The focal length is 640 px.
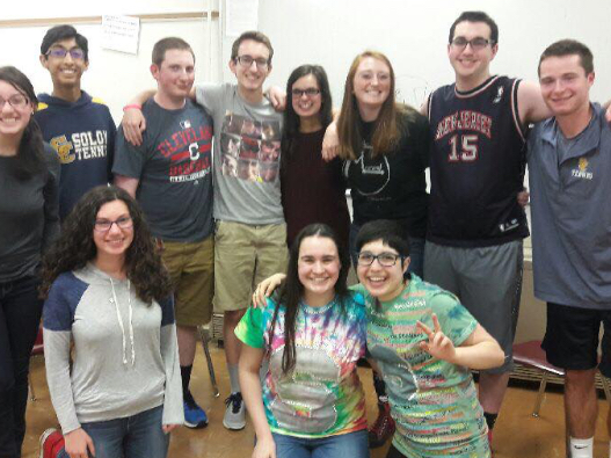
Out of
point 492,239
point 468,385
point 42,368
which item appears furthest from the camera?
point 42,368

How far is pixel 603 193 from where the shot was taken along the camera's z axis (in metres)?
2.12

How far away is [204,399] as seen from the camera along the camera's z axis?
123 inches

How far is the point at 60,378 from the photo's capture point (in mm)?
1957

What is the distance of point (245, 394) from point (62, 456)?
2.11 ft

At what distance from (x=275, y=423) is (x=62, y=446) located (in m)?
0.83

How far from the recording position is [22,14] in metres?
4.41

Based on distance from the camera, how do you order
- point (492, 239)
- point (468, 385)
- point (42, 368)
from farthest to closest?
point (42, 368)
point (492, 239)
point (468, 385)

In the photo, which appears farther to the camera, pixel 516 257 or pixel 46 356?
pixel 516 257

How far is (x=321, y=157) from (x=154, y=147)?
0.66 m

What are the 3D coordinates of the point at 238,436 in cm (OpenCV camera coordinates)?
(-29, 90, 274)

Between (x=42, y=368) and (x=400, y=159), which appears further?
(x=42, y=368)

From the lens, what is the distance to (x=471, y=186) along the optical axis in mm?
2270

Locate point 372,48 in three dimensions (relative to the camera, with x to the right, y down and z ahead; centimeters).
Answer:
(37, -100, 362)

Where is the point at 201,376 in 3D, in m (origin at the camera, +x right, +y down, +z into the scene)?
(-0.57, 0.80, 3.44)

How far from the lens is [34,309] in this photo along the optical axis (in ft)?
7.25

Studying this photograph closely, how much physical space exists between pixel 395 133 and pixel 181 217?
94 cm

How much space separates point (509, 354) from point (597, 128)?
87 centimetres

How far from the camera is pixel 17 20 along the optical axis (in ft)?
14.5

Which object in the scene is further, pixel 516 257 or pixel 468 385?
pixel 516 257

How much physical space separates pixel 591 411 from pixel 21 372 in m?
2.05

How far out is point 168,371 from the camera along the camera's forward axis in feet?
7.04

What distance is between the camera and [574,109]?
2091 mm
